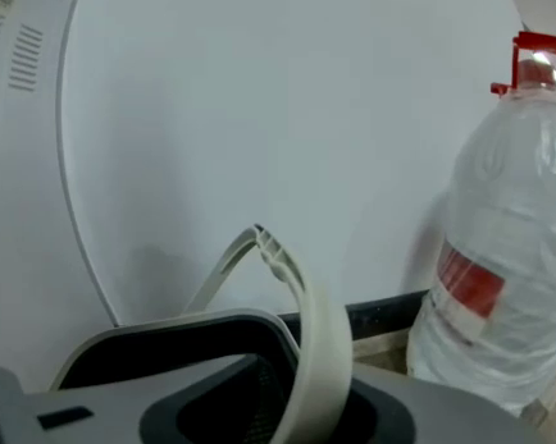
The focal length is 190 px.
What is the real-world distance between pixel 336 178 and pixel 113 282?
0.425m

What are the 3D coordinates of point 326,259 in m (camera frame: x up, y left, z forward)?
(-0.063, -0.084, 0.325)

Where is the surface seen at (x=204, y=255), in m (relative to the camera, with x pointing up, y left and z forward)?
(-0.051, 0.118, 0.294)

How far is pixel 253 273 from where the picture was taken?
0.312 metres

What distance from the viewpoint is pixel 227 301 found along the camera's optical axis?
1.043ft

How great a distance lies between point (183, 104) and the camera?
24.1 cm

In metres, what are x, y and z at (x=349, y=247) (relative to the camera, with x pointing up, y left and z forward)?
(-0.042, -0.125, 0.326)

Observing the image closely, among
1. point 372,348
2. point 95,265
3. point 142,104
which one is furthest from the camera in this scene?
point 372,348

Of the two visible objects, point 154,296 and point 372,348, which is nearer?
point 154,296

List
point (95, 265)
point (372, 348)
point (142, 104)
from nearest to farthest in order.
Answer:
point (142, 104), point (95, 265), point (372, 348)

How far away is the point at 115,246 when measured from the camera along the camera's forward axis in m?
0.266

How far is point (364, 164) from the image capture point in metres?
0.294

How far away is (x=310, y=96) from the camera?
258 mm

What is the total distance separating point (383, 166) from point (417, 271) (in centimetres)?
24.5

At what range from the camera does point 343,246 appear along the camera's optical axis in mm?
325

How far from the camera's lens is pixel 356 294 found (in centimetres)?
35.3

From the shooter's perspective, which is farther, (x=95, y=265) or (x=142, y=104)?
(x=95, y=265)

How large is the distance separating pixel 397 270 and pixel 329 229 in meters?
0.187

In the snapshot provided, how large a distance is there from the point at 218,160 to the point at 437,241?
0.452 meters

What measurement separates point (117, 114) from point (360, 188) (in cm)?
39.2

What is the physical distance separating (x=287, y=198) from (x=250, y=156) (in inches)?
3.18

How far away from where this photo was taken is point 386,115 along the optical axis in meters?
0.274

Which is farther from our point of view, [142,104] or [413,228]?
[413,228]
